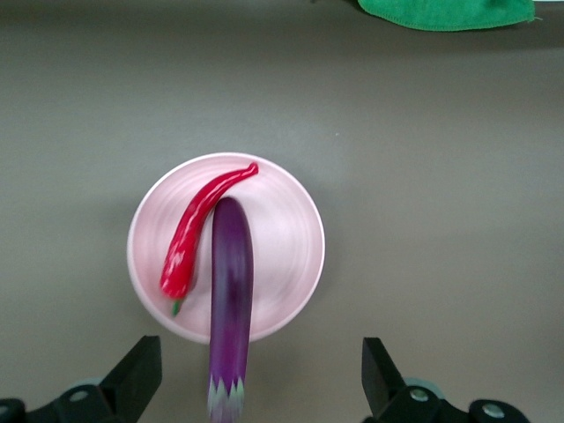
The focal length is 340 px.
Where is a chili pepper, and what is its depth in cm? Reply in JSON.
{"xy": [179, 266], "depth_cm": 34.3}
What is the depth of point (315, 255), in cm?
37.3
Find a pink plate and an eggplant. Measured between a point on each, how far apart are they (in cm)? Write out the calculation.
Pink plate: at (283, 215), depth ~ 37.7 cm
Eggplant: at (232, 246), depth ~ 32.6 cm
Difference across the image ~ 5.7 cm
Depth difference = 37.7 - 32.6 = 5.1 cm
Straight-line distance = sqrt(difference across the image**2 + depth difference**2) = sqrt(5.7**2 + 5.1**2) = 7.6 cm
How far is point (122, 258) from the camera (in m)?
0.358
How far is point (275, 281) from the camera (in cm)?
38.3
